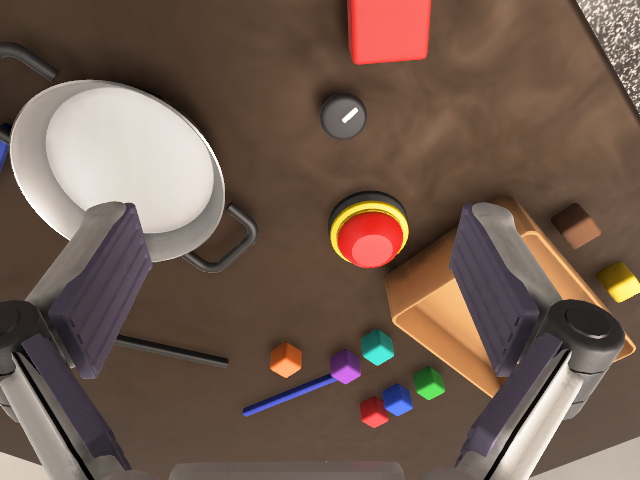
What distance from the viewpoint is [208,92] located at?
13.30 inches

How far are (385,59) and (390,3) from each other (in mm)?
33

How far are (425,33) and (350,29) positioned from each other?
0.159ft

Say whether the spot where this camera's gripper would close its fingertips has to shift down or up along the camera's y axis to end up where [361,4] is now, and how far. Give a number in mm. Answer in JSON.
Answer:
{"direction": "up", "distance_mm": 143}

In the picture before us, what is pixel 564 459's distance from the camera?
70.3 centimetres

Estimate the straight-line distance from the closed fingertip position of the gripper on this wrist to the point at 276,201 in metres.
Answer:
0.267

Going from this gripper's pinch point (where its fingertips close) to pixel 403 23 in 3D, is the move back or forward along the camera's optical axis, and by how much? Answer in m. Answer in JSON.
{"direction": "forward", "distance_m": 0.138}

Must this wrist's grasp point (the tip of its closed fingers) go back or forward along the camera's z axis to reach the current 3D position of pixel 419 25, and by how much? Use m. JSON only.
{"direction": "forward", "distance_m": 0.139}

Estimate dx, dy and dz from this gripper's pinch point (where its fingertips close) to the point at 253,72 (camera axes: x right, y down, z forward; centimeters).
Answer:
(-4.4, -12.5, 19.3)

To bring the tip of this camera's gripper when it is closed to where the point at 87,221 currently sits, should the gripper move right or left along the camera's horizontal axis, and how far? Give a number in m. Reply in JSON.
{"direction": "left", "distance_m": 0.057}

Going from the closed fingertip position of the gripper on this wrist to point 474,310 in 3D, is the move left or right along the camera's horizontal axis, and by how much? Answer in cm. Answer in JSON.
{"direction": "right", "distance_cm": 4.9}

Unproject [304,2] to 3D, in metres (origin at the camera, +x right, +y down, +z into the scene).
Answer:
(-0.011, -0.164, 0.302)

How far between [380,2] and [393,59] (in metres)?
0.035

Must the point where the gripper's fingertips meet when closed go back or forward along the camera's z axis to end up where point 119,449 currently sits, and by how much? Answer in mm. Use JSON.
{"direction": "back", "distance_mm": 58}

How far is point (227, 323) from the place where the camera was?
0.496m

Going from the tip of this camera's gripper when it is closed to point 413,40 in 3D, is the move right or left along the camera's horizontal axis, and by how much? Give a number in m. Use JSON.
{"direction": "right", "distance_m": 0.066}

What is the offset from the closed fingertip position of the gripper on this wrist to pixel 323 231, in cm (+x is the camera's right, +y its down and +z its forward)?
(0.9, -0.6, 28.4)

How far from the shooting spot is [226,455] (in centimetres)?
67.6

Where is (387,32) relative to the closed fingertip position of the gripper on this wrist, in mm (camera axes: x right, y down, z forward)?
(49, -130, 141)

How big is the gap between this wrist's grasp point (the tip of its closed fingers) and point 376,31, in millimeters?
196
